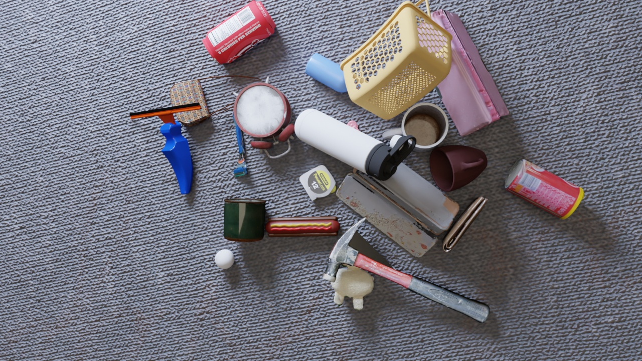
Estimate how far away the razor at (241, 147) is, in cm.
97.4
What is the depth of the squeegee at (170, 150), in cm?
96.9
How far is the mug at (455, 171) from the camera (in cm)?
86.6
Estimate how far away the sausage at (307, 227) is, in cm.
94.3
